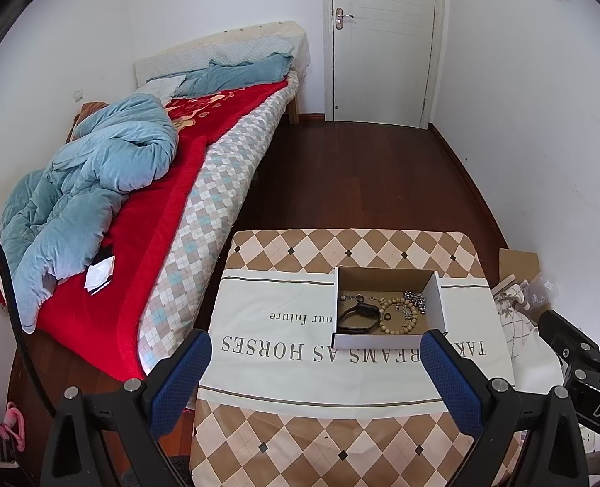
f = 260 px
Input: I'm wondering how far the cloth-covered table at (296, 431) is from the small open cardboard box at (435, 303). (in metres)
Output: 0.309
Input: Quick one: depth of the bed at (213, 174), in metres?
Output: 0.728
Input: Work out how far the cloth-covered table at (296, 431) is from the camera's viewpoint. (in metres)
Output: 0.307
Input: I'd like to know which is nearer the camera: the white door at (381, 46) or the small open cardboard box at (435, 303).
Output: small open cardboard box
Input: how much farther is pixel (470, 208) compared to pixel (154, 323)
(in metres)
Output: 0.833
Input: Distance of the white door at (381, 46) relative to the bed at (213, 174), in metres?
Output: 1.770
